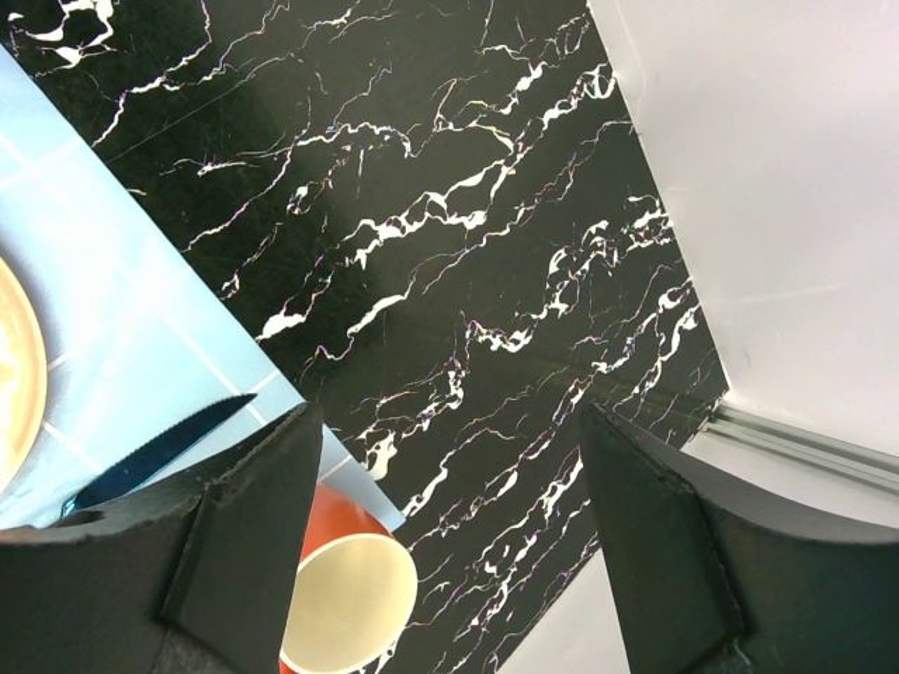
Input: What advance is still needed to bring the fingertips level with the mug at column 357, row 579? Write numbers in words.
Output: Three centimetres.
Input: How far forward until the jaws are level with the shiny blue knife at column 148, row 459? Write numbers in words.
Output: Seven centimetres.
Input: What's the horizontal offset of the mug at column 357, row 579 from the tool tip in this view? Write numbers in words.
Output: Six centimetres left.
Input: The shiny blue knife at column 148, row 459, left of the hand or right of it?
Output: Left.
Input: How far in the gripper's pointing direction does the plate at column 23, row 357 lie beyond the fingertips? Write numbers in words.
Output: Nine centimetres.
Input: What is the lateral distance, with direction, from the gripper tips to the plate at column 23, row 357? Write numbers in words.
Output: Twenty-two centimetres left.
